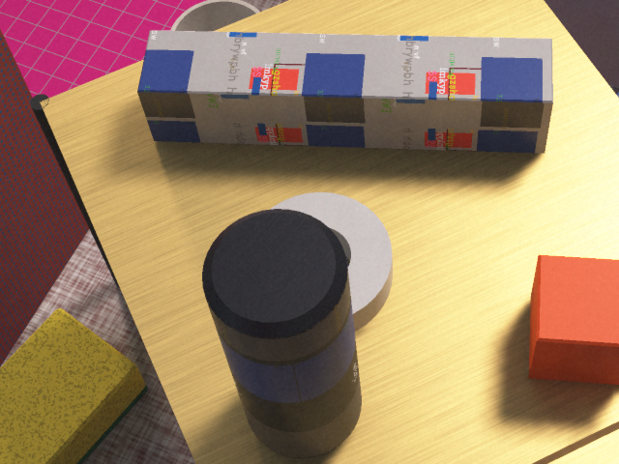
Q1. How far does the camera sit from the box at pixel (348, 90), in m? Round it. Reply in plain English.
A1. The camera sees the box at pixel (348, 90) at a depth of 0.57 m.

Q2. Measure the straight-line distance from the box at pixel (348, 90) to the can at pixel (286, 329). Answer in m. Round it. Reply in plain English.
A2. Going straight from the box at pixel (348, 90) to the can at pixel (286, 329) covers 0.19 m.

Q3. Less than 0.6 m from the camera: is that where the can at pixel (286, 329) is?
A3. Yes.

Q4. Distance of the surface at (7, 295) from the lens, in m? Round it. Reply in plain English.
A4. The camera depth at the surface at (7, 295) is 1.47 m.

Q5. Give me the range from the camera to the surface at (10, 333). Answer in m. Round it. Reply in plain English.
A5. The z-distance from the camera to the surface at (10, 333) is 1.51 m.

Q6. So how far away from us is the surface at (478, 367) in this picture, in m? Round it. Reply in plain English.
A6. The surface at (478, 367) sits 0.54 m from the camera.

Q7. what depth is the surface at (77, 433) at
Answer in m. Round it. Reply in plain English.
A7. The distance between the lens and the surface at (77, 433) is 0.73 m.

